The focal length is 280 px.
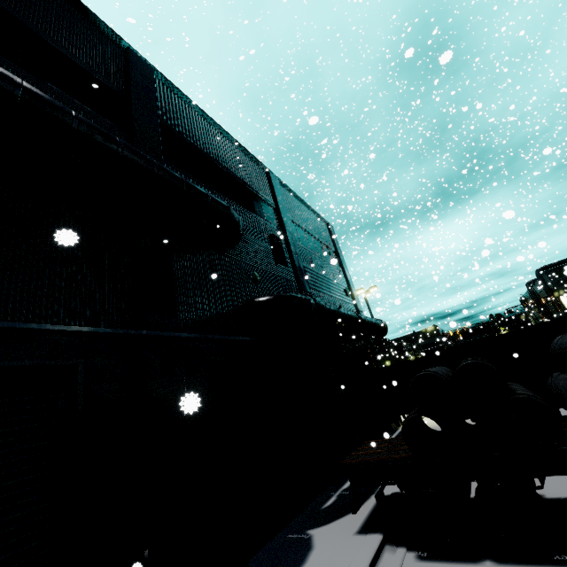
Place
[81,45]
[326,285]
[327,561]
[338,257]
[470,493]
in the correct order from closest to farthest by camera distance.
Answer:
[327,561] < [470,493] < [81,45] < [326,285] < [338,257]

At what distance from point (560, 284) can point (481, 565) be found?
2991 inches

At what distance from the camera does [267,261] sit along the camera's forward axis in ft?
39.4

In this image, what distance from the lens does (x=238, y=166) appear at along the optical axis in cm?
1340

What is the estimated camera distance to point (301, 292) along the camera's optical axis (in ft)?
43.4

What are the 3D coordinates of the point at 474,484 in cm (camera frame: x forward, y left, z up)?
(777, -523, -550)

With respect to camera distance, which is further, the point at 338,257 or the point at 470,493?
the point at 338,257

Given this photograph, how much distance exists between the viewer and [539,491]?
6570mm

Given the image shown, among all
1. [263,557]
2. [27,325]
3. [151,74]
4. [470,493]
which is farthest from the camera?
[151,74]

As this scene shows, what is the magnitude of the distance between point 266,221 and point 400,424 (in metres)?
14.5

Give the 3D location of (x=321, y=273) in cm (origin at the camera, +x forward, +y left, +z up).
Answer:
(1697, -225, 61)

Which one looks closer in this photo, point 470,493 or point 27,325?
point 27,325

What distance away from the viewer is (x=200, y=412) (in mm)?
6422

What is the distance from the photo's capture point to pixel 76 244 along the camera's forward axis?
18.5ft

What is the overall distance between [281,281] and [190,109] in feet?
26.5

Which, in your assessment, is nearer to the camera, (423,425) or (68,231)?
(68,231)

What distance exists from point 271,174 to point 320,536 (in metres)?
15.4

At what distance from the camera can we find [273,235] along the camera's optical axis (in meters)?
13.0

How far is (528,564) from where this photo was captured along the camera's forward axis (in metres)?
4.52

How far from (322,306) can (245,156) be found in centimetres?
909

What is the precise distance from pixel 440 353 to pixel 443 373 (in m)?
6.76

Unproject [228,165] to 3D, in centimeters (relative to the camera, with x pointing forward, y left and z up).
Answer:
(1255, 245, 524)

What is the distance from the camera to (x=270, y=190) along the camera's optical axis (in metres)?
15.6
